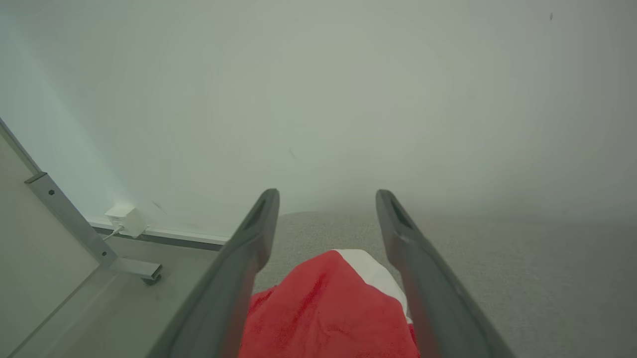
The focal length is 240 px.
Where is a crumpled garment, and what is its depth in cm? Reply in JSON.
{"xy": [328, 308], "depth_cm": 20.6}
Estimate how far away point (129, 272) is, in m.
0.620
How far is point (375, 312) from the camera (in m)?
0.196
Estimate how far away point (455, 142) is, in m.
0.405
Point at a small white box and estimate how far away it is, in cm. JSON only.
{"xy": [125, 219], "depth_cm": 68.0}
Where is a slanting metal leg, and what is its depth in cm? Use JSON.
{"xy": [69, 219], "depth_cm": 58.5}
